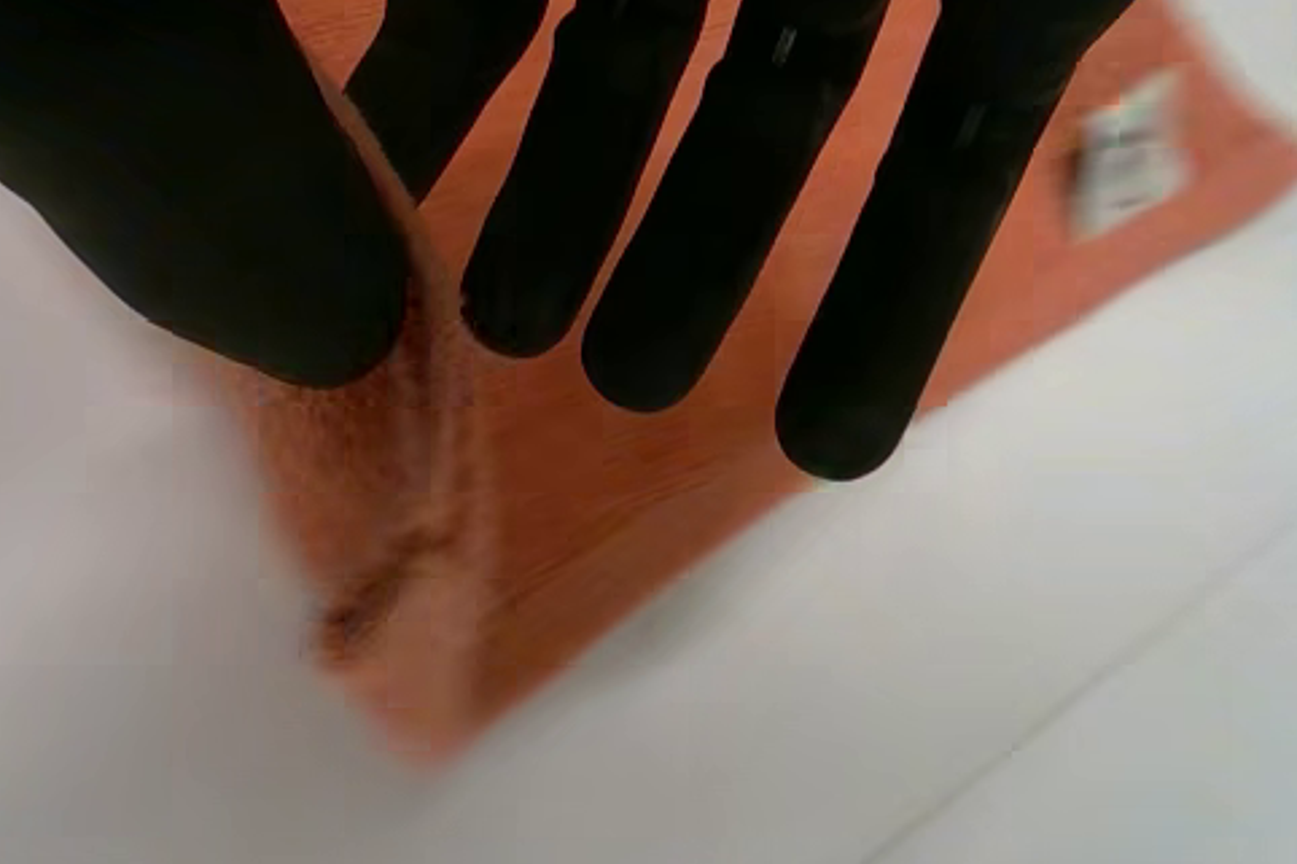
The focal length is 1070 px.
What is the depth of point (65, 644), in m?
0.184
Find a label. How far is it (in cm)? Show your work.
Location: (1123, 152)
Endpoints: (1097, 111), (1148, 205)
Size in pixels = sqrt((1148 - 1097)^2 + (205 - 111)^2) = 107 px
True size ≈ 3.0 cm
Distance = focal length * true size / size in pixels = 1070 * 3.0 / 107 = 30.0 cm
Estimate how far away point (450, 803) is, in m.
0.193
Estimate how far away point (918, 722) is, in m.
0.223
